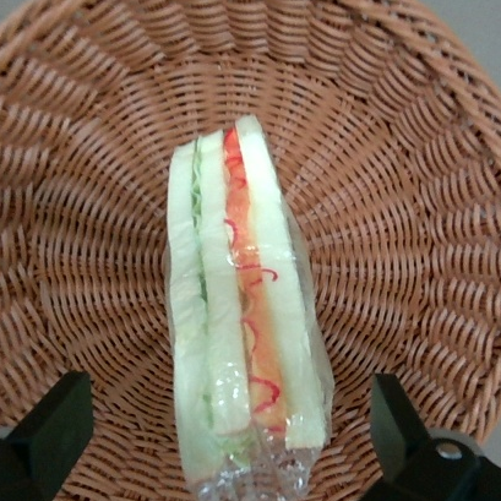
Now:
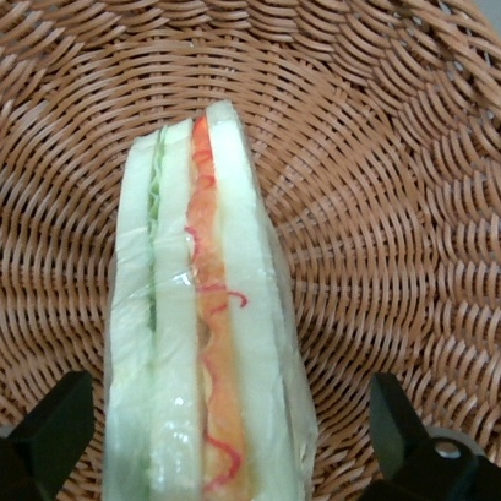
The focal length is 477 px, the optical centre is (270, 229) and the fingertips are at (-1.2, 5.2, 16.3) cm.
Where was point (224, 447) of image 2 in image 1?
[266, 382]
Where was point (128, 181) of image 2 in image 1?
[173, 184]
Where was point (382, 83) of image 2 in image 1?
[381, 96]
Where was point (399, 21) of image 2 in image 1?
[393, 47]
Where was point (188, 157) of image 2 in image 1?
[222, 163]
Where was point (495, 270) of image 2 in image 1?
[478, 250]
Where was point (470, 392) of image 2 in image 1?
[460, 354]
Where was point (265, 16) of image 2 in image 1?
[281, 43]
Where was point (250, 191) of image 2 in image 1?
[276, 190]
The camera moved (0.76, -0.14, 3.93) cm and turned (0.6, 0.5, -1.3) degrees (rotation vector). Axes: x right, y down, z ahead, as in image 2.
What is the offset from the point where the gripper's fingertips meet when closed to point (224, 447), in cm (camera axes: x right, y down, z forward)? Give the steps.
Match in image 1: (266, 382)
Lens distortion: small
With the camera's turn undone = (266, 382) rotated by (-0.6, -0.5, 1.3) degrees = (258, 387)
Shift in y = 387 - 447 = -60 px
Pixels from centre = 387 - 229 = 158 px
Depth = (focal length × move down - pixels from centre × move ahead) / shift = (477 × (-0.14) - 158 × 3.93) / (-60) = (-66.78 - 620.94) / (-60) = -687.72 / (-60) = 11.5 cm
Right of the camera = (x - centre x) × depth / focal length = (224 - 270) × 11.5 / 477 = -1.1 cm
Down from the camera = (y - centre y) × depth / focal length = (447 - 229) × 11.5 / 477 = 5.3 cm
From the fingertips = (right, down, depth) - fingertips = (-1.1, 5.3, 11.5) - (-1.2, 5.2, 16.3) = (0.1, 0.1, -4.8) cm
Is that point where the fingertips would close? maybe
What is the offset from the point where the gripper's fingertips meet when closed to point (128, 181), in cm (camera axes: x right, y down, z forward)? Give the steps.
Match in image 1: (173, 184)
Lens distortion: small
With the camera's turn undone = (173, 184) rotated by (-0.6, -0.5, 1.3) degrees = (170, 187)
Shift in x = 170 - 128 = 42 px
Pixels from centre = 170 - 270 = -100 px
Depth = (focal length × move right - pixels from centre × move ahead) / shift = (477 × 0.76 - (-100) × 3.93) / 42 = (362.52 - (-393)) / 42 = 755.52 / 42 = 18.0 cm
Right of the camera = (x - centre x) × depth / focal length = (128 - 270) × 18.0 / 477 = -5.4 cm
Down from the camera = (y - centre y) × depth / focal length = (181 - 229) × 18.0 / 477 = -1.8 cm
From the fingertips = (right, down, depth) - fingertips = (-5.4, -1.8, 18.0) - (-1.2, 5.2, 16.3) = (-4.2, -7.0, 1.7) cm
Is that point where the fingertips would close? no
